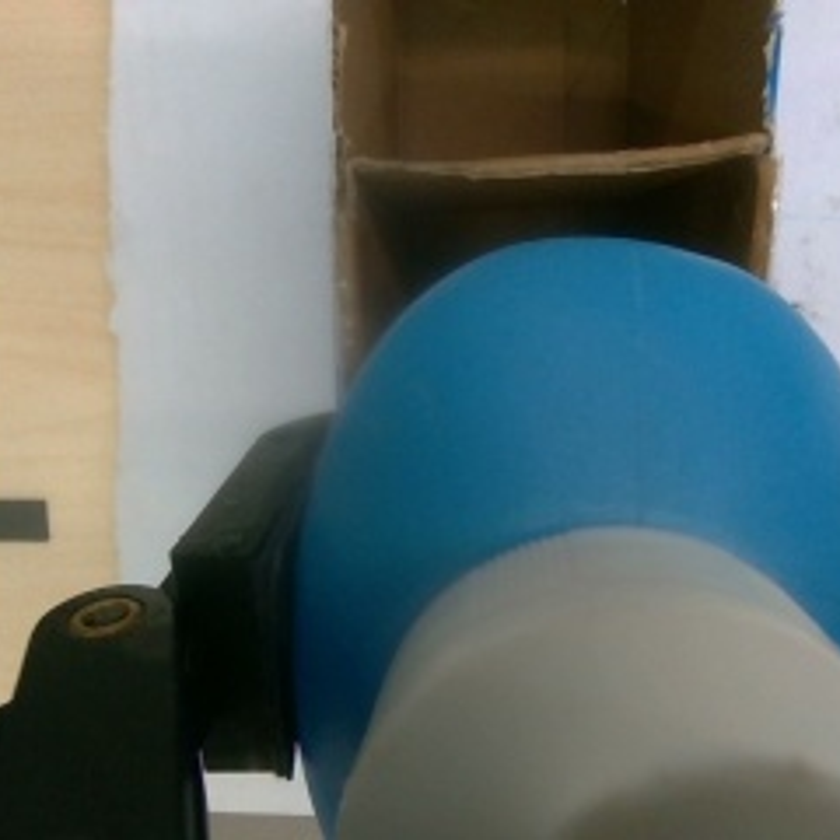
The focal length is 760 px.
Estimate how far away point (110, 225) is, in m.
0.346
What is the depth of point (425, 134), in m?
0.321
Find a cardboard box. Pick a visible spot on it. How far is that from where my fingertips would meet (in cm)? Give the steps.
Where the fingertips would meet: pixel (538, 471), depth ≈ 11.4 cm
Cardboard box: pixel (547, 117), depth ≈ 32.0 cm
Forward = object depth - fingertip depth = 32.0 - 11.4 = 20.6 cm
Right of the fingertips ≈ 2.2 cm
Down from the fingertips ≈ -13.6 cm
Distance = √(forward² + right² + down²) = √(20.6² + 2.2² + (-13.6)²) = 24.8 cm
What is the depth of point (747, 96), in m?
0.182
